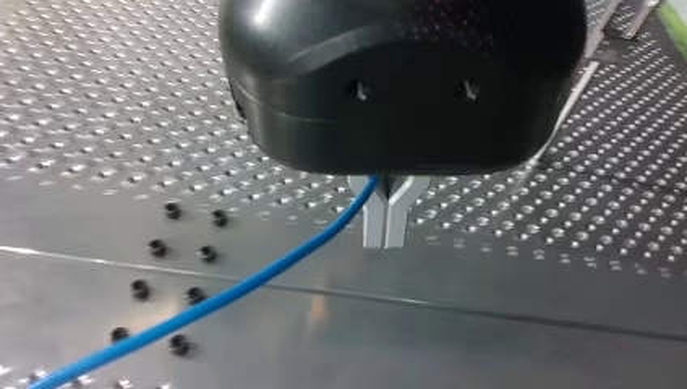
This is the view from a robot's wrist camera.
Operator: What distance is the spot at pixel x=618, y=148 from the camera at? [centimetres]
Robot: 46.7
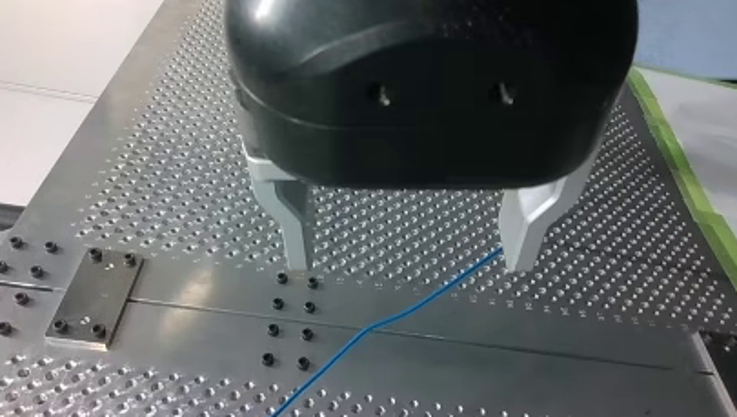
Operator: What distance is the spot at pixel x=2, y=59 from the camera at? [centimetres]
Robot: 170.5
